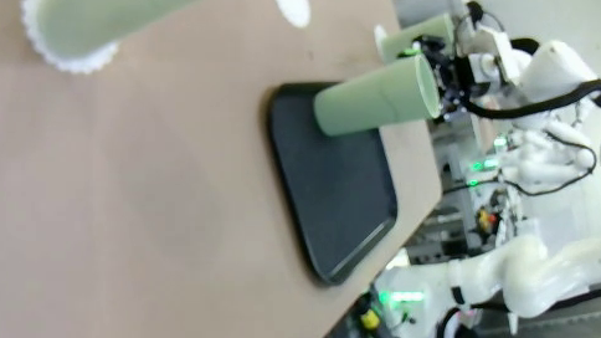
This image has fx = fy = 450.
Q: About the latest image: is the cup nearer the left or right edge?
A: Right
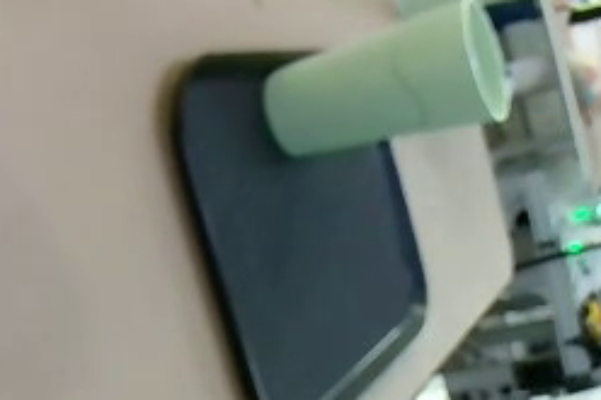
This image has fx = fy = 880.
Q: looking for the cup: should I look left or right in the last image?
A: Right
